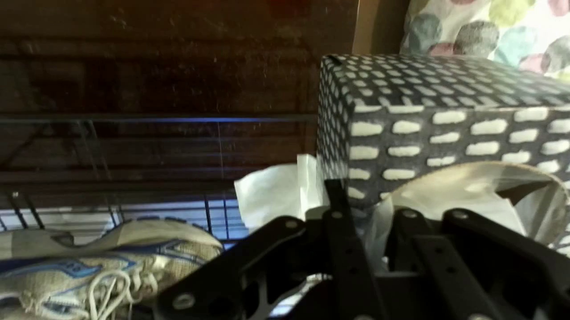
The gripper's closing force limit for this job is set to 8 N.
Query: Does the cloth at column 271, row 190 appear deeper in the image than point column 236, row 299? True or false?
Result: True.
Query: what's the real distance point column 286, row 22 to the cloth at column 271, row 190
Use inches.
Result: 13.9 inches.
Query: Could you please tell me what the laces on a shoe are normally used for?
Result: They are normally used to fasten the shoe snugly on the foot.
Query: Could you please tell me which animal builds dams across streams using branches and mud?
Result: The beaver builds dams across streams using branches and mud.
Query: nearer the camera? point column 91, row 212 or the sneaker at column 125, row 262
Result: The sneaker at column 125, row 262.
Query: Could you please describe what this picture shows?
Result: A black gripper is reaching toward a dark box with white dashes and a white, tissue-like sheet at its opening, with a lace-up shoe on a wire rack and a dotted fabric item nearby.
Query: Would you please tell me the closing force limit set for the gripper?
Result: The closing force limit is 8 N.
